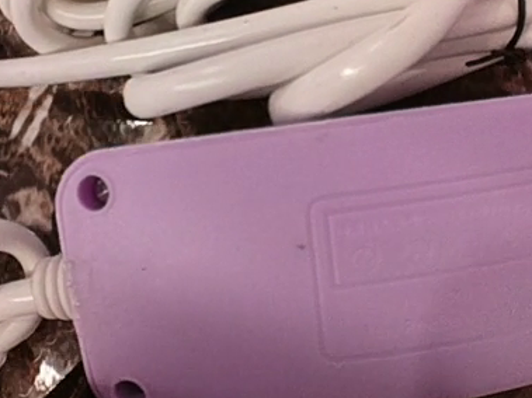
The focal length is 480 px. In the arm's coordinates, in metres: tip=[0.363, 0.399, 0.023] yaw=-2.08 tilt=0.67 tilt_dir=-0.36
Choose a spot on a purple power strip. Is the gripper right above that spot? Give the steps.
Purple power strip: at (378, 248)
Spot straight below the gripper: (254, 380)
Offset right in the image ≈ 0.023 m
Offset up in the image ≈ 0.029 m
Image right, in the arm's axes = (cos(yaw), sin(yaw)) = (cos(-2.08), sin(-2.08)) = (-0.487, -0.873)
Image up, in the arm's axes = (-sin(yaw), cos(yaw)) = (0.873, -0.487)
Move = offset right × image right + offset up × image up = 0.023 × (-0.487, -0.873) + 0.029 × (0.873, -0.487) = (0.014, -0.034) m
Target = tip + move = (0.363, 0.399) + (0.014, -0.034) = (0.377, 0.365) m
Length of the move = √(0.014² + (-0.034)²) = 0.037 m
Lined up (within 0.02 m)? 0.037 ≥ 0.02, so no
